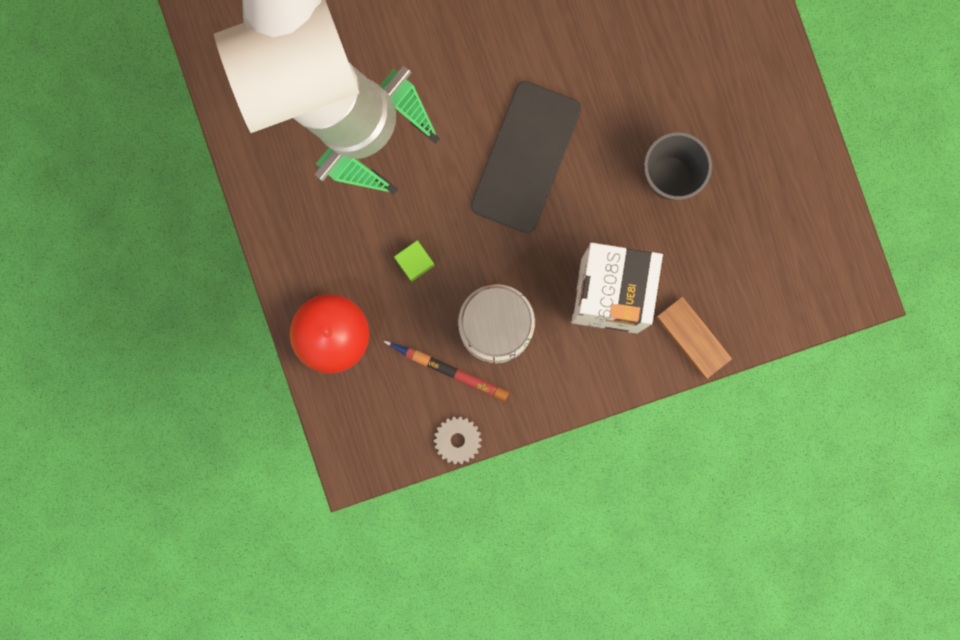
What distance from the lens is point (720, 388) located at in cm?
295.8

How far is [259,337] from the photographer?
9.718ft

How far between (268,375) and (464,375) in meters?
0.70

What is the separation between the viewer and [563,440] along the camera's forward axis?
9.693 feet

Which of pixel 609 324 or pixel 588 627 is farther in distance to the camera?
pixel 588 627

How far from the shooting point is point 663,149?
90.16 inches

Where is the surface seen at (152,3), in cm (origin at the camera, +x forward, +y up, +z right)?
(298.7, 43.6, -45.1)

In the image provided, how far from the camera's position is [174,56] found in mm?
2983

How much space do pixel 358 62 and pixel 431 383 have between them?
14.01 inches

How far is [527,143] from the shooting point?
2332 millimetres

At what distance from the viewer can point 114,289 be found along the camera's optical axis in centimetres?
296.6

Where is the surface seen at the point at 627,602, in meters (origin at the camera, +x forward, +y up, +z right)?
(2.943, -0.383, 0.200)

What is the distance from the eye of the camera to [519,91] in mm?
2335

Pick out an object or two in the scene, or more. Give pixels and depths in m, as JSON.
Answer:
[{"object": "cup", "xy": [677, 166], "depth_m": 2.335}, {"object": "block", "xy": [693, 338], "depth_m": 2.302}]

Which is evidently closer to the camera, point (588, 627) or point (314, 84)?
point (314, 84)

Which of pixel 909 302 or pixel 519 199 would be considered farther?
pixel 909 302

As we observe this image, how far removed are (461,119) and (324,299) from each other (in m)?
0.25

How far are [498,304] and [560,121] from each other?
24.7 cm
